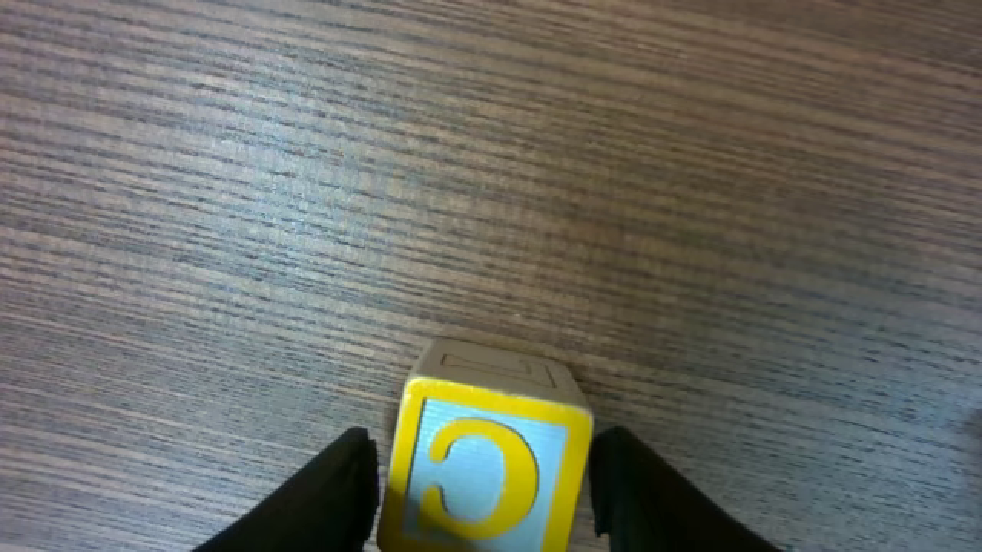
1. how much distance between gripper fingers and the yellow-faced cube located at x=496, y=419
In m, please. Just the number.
0.015
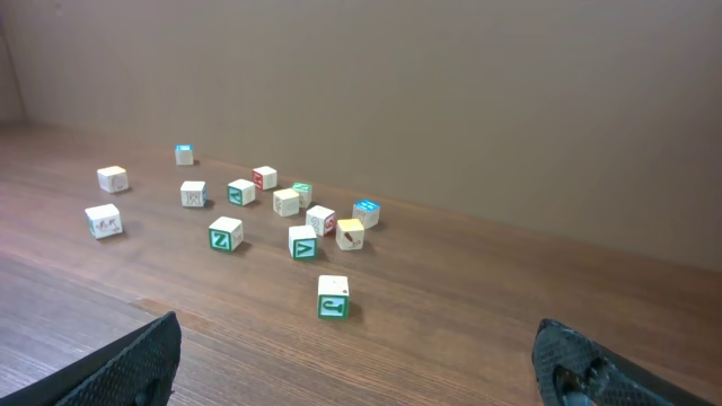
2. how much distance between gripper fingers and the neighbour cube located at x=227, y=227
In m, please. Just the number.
0.386
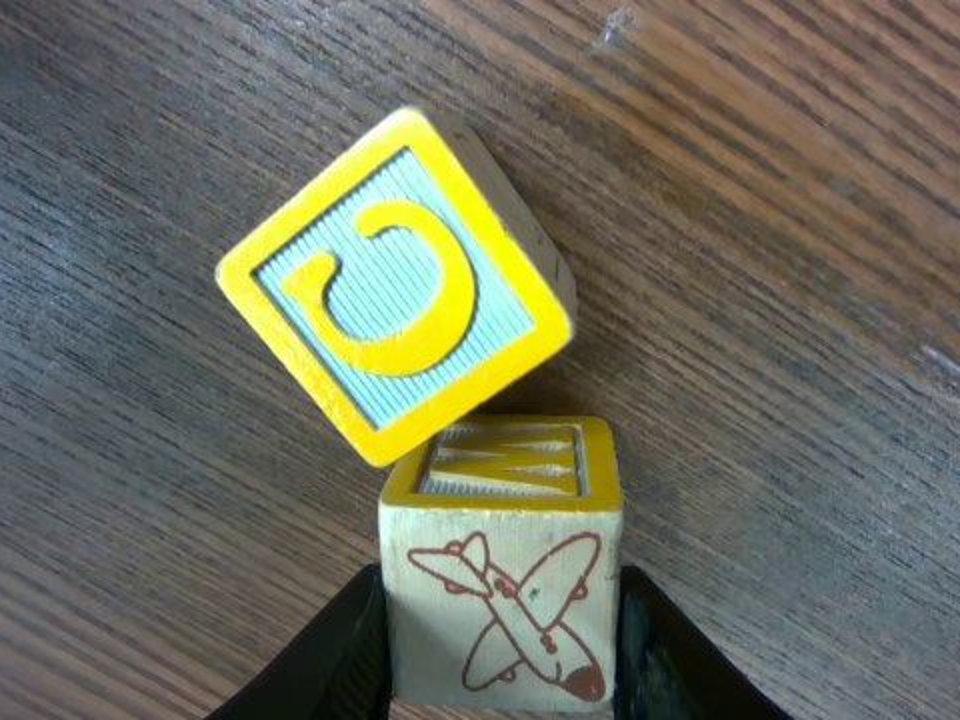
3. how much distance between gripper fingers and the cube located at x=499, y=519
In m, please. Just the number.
0.024
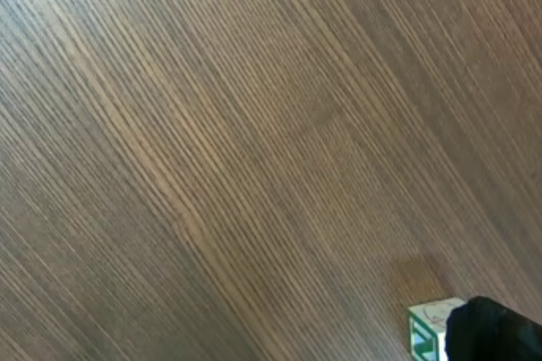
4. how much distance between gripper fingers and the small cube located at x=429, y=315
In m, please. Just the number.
0.210
